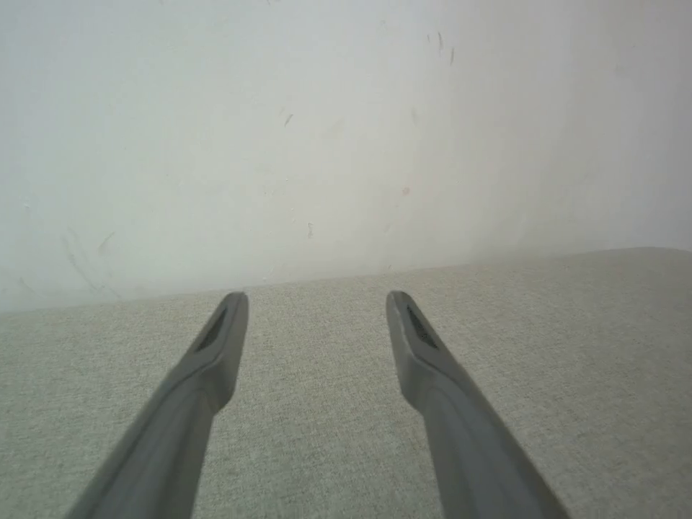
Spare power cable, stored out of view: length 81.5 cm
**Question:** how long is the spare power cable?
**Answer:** 81.5 cm

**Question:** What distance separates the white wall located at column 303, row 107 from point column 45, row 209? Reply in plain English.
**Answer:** Estimated: 0.278m.

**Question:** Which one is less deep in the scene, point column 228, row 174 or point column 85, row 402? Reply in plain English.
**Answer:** That would be point column 85, row 402.

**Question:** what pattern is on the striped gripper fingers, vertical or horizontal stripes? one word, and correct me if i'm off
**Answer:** Plain

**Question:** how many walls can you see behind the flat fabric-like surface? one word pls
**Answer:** One

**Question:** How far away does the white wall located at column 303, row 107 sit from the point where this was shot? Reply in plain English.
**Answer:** That's 0.358m.

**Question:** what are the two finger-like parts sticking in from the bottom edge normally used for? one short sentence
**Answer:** They're used to grip and hold objects.

